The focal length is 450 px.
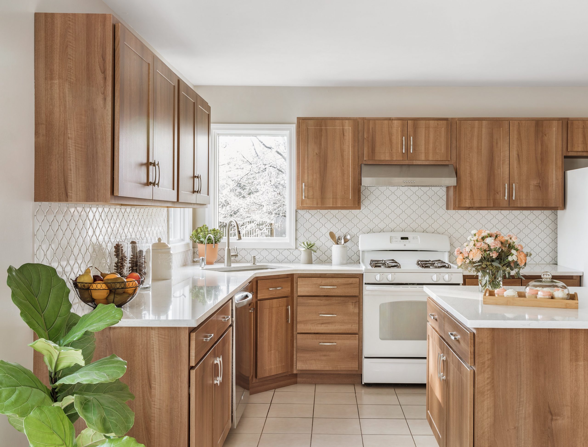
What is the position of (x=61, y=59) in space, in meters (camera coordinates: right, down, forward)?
(-0.97, -0.68, 1.87)

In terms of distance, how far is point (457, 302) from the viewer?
2.36 meters

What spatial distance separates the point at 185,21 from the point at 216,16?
22 cm

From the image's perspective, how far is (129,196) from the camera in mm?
1997

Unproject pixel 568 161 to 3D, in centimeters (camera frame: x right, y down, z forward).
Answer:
(261, -59, 427)

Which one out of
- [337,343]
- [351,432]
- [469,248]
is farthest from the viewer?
[337,343]

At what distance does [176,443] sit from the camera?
193cm

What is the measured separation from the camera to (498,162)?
398cm

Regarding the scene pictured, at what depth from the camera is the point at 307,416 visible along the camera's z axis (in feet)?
10.5

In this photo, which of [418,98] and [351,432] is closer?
[351,432]

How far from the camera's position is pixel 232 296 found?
8.97 feet

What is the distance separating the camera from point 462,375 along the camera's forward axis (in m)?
2.10

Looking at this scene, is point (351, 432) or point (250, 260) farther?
point (250, 260)

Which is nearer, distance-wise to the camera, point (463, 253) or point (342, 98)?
point (463, 253)

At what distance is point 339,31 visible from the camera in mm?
2936

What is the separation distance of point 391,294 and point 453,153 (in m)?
1.38

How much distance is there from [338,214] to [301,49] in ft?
5.38

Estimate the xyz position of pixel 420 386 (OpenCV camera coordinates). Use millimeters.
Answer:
(1065, 1366, 3779)

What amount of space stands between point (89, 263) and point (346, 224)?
2.58 meters

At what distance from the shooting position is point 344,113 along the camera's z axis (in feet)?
14.1

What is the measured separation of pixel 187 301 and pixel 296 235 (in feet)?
7.02

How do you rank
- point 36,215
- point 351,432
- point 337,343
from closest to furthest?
point 36,215 → point 351,432 → point 337,343

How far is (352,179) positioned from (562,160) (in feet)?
6.11
